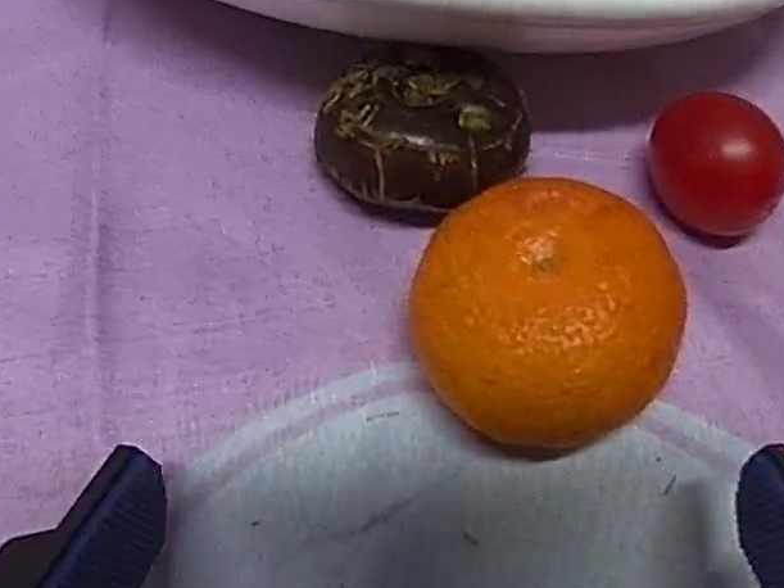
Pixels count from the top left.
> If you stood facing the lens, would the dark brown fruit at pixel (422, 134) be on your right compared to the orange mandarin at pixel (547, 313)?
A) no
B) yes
B) yes
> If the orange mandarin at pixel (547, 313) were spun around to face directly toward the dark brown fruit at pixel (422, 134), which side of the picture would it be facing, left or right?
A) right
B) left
B) left
